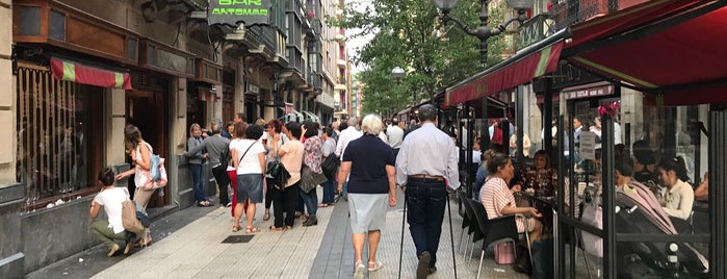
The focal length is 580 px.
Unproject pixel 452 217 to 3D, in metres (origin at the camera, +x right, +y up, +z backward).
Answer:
(1.57, -1.36, -10.13)

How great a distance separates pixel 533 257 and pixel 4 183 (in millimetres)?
5556

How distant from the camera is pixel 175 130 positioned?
11.8 m

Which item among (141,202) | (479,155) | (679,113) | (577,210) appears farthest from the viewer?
(479,155)

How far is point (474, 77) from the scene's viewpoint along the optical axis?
756 centimetres

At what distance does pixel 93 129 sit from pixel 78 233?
73.6 inches

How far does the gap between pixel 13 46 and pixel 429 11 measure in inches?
578

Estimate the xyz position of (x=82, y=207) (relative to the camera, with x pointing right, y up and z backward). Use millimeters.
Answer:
(-3767, -914, -7742)

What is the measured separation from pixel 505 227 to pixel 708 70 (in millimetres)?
2949

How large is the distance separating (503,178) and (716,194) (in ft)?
8.14

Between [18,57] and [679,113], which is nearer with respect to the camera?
[679,113]

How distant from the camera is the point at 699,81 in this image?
678 cm

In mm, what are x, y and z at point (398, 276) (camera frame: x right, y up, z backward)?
(374, -1446, -6102)

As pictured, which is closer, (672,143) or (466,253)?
(672,143)

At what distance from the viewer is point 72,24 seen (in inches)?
265

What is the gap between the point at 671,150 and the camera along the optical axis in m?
3.81

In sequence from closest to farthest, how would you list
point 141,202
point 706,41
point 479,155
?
1. point 706,41
2. point 141,202
3. point 479,155

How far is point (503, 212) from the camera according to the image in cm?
588

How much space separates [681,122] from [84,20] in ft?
21.4

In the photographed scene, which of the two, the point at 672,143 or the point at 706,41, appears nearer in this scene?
the point at 672,143

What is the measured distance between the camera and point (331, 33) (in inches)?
2270

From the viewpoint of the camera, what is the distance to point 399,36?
20734 mm

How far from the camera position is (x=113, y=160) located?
904cm
